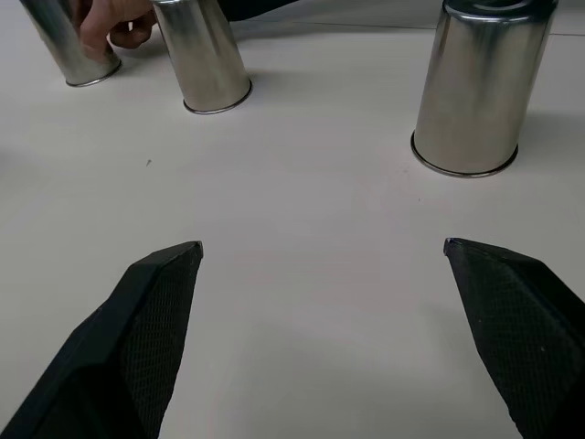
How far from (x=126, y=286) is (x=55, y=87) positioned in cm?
38.2

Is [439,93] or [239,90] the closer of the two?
[439,93]

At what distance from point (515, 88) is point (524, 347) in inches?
5.95

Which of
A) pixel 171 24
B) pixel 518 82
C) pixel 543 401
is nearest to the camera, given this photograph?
pixel 543 401

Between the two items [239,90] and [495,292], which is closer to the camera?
[495,292]

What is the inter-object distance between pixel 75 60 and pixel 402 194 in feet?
1.065

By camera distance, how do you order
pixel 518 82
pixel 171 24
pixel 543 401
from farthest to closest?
pixel 171 24 → pixel 518 82 → pixel 543 401

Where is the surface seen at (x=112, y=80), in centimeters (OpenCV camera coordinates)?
(-17.1, -13.5, 35.0)

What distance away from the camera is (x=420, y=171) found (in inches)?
8.44

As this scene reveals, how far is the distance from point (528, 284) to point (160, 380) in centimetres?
7.5

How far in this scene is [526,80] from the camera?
172 mm

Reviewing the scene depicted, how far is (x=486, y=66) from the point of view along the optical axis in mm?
167

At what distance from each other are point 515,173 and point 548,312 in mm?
167

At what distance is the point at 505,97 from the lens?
176mm

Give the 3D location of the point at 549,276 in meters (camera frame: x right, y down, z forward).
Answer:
(0.053, 0.012, 0.072)

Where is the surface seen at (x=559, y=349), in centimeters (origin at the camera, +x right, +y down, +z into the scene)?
(4.6, 2.2, 6.1)

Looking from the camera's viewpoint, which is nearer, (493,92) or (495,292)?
(495,292)

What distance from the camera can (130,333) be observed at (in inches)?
2.37

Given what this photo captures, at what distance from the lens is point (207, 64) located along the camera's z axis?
261 millimetres

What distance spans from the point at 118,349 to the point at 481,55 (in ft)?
0.608

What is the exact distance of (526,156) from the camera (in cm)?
20.8

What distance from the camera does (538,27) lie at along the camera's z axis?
0.512ft

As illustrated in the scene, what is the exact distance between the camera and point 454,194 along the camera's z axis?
20.0cm
